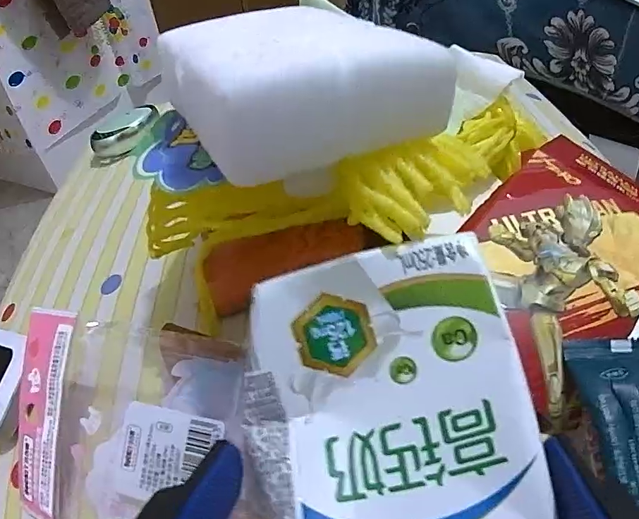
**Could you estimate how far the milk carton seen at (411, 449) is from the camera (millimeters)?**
I'd say 97 mm.

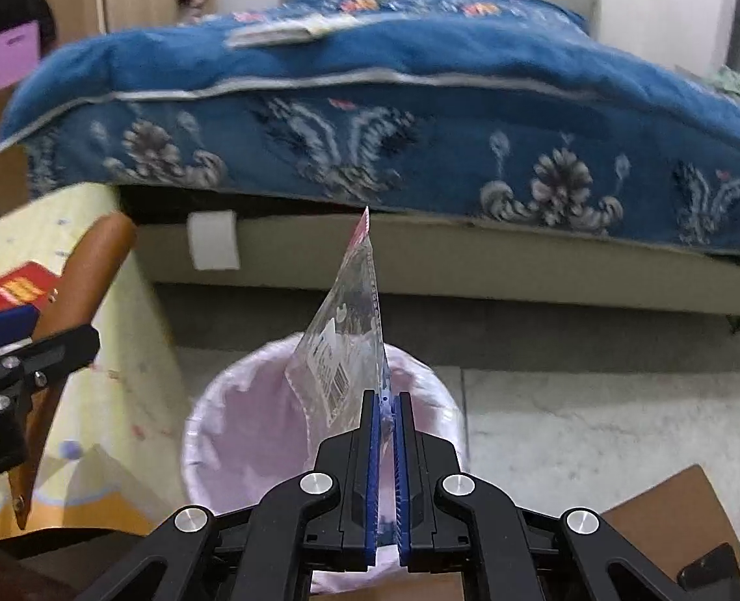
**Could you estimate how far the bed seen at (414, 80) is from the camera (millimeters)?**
I'd say 422 mm.

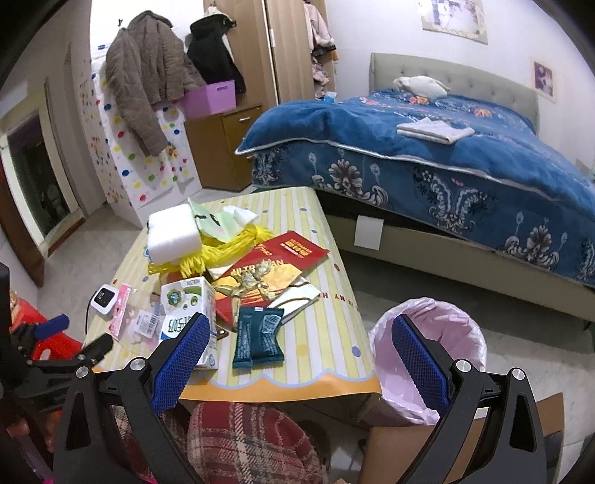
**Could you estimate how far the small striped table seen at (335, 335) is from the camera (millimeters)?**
I'd say 237 mm.

